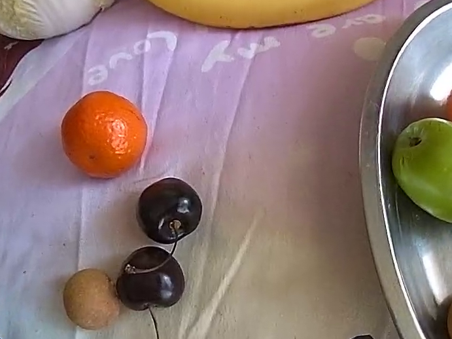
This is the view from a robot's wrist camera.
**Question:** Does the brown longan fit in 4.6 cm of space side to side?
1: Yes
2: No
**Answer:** 1

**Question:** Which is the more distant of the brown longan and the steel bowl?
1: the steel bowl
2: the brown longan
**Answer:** 2

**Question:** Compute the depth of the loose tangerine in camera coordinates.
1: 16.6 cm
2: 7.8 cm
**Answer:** 1

